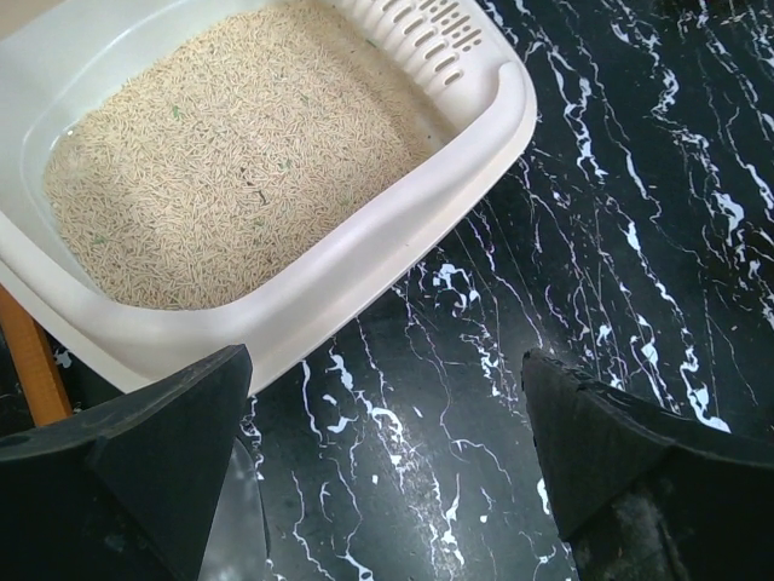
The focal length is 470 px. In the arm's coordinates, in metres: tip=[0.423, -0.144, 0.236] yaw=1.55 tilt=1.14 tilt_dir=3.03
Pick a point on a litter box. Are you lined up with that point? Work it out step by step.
Litter box: pixel (68, 59)
Spot straight below the gripper: (328, 394)
Offset right in the image ≈ -0.201 m
Offset up in the image ≈ 0.228 m
Image right, in the arm's axes = (cos(yaw), sin(yaw)) = (cos(1.55), sin(1.55)) = (0.021, 1.000)
Image up, in the arm's axes = (-sin(yaw), cos(yaw)) = (-1.000, 0.021)
Move = offset right × image right + offset up × image up = -0.201 × (0.021, 1.000) + 0.228 × (-1.000, 0.021) = (-0.232, -0.196) m
Target = tip + move = (0.423, -0.144) + (-0.232, -0.196) = (0.191, -0.340) m
Distance to move = √((-0.232)² + (-0.196)²) = 0.304 m
Lined up (within 0.02 m)? 0.304 ≥ 0.02, so no
